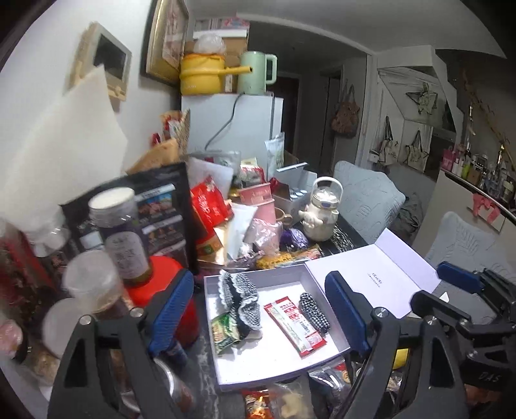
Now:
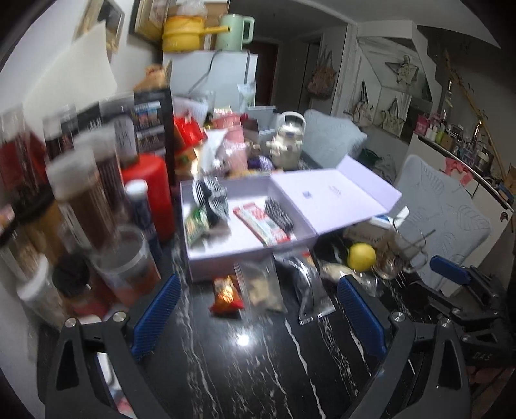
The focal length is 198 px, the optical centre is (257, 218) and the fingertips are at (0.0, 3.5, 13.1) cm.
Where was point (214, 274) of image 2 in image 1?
[245, 390]
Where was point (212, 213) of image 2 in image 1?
[243, 323]
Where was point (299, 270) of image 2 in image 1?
[333, 389]
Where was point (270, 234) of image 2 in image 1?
[305, 338]
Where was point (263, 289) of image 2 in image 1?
[295, 404]
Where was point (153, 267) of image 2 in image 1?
[183, 393]
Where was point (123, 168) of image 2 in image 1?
[132, 286]
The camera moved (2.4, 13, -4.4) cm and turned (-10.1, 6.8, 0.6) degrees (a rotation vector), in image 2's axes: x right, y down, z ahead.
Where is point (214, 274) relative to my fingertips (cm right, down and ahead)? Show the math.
Same point in image 1: (245, 390)
Lens distortion: too large to triangulate
Estimated depth ~ 30.7 cm
Right of the camera ~ -6.9 cm
Down from the camera ~ 9.2 cm
From the fingertips = (right, down, depth) - fingertips = (-6.9, 9.2, 30.7) - (0.0, 3.5, 13.1) = (-6.9, 5.7, 17.6) cm
Between the fingers? no
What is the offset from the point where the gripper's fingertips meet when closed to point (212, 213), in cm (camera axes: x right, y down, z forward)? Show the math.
Same point in image 1: (243, 323)
Lens distortion: too large to triangulate
Estimated depth ~ 36.2 cm
Right of the camera = (x - centre x) * depth / focal length = (212 - 257) * 36.2 / 198 = -8.2 cm
Down from the camera = (y - centre y) * depth / focal length = (213 - 218) * 36.2 / 198 = -0.9 cm
From the fingertips = (right, down, depth) - fingertips = (-8.2, -0.9, 36.2) - (0.0, 3.5, 13.1) = (-8.2, -4.4, 23.1) cm
Between the fingers? no
